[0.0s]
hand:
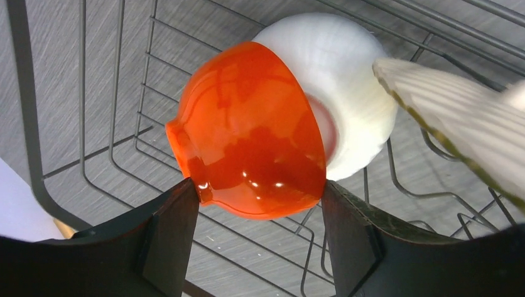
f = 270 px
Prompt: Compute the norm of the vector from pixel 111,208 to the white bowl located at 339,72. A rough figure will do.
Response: about 38 centimeters

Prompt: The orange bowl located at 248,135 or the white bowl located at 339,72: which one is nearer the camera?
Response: the orange bowl

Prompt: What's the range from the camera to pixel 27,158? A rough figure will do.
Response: about 40 centimeters

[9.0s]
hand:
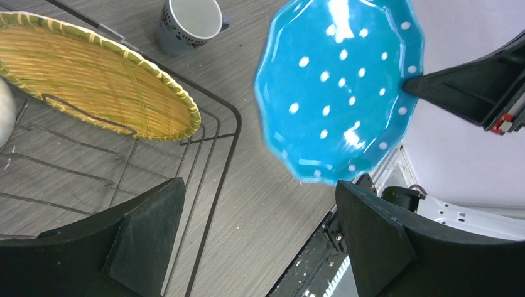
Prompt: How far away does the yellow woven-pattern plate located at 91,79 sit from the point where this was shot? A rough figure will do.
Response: about 25 centimeters

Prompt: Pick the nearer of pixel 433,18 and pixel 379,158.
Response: pixel 379,158

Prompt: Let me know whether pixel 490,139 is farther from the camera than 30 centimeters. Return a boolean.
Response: true

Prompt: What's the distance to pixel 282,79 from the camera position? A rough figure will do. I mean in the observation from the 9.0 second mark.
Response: about 23 centimeters

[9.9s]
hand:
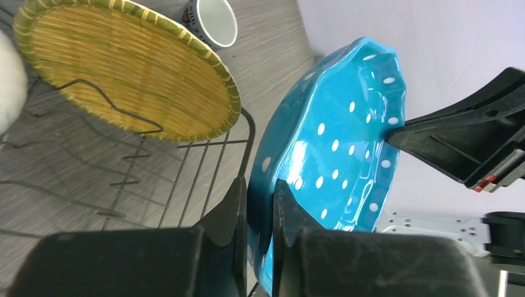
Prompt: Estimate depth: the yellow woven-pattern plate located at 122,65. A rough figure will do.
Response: about 23 centimeters

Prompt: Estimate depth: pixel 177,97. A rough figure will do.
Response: about 26 centimeters

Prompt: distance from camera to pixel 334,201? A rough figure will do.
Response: about 23 centimeters

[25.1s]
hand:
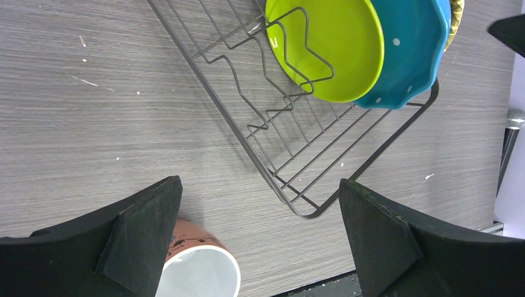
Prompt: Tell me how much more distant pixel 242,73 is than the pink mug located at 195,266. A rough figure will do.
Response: about 4 centimeters

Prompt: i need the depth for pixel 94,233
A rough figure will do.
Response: about 7 centimeters

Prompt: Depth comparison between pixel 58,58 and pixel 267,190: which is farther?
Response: pixel 267,190

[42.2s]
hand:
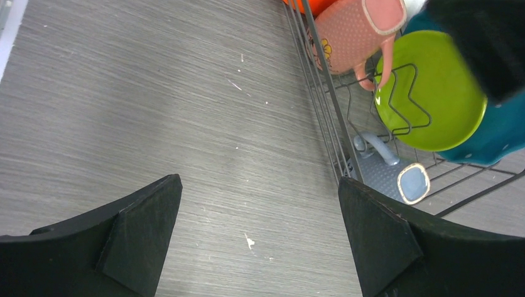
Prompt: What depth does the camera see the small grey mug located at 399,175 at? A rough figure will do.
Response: about 29 centimeters

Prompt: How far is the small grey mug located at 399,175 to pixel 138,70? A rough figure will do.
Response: about 33 centimeters

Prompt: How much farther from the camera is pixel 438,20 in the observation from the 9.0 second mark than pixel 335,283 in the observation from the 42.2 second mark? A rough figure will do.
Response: 18 centimeters

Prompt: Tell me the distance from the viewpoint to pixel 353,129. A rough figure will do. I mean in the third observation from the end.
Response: about 22 centimeters

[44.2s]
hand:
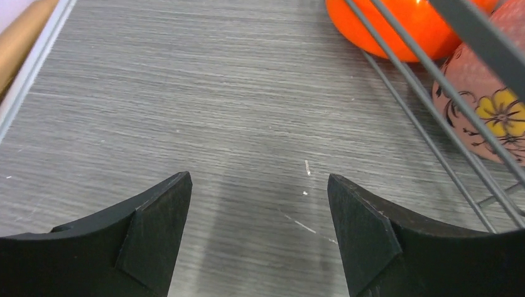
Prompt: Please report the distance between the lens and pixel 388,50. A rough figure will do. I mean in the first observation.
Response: about 19 centimeters

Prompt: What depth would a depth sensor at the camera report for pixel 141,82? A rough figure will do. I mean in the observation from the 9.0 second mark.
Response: about 23 centimeters

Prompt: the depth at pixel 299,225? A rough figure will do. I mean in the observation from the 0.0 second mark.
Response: about 30 centimeters

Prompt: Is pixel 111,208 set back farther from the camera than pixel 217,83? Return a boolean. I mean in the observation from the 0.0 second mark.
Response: true

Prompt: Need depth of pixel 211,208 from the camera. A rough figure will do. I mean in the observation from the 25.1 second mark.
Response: about 34 centimeters

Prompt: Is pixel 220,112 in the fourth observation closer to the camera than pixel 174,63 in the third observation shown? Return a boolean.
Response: false

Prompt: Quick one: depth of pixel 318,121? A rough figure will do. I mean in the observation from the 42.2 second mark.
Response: about 38 centimeters

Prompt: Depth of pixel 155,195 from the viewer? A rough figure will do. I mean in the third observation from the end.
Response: about 11 centimeters

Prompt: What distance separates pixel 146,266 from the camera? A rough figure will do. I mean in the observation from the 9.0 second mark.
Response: about 10 centimeters

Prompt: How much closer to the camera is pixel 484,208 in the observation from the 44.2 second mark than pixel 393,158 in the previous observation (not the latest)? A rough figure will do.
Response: 14 centimeters

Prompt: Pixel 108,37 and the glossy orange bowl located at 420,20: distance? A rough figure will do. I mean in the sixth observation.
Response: about 25 centimeters

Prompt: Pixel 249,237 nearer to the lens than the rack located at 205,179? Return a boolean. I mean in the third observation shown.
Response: true

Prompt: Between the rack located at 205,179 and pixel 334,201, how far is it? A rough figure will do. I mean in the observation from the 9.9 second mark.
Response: about 24 centimeters

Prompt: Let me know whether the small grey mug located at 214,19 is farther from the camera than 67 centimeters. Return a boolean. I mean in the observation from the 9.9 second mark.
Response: false

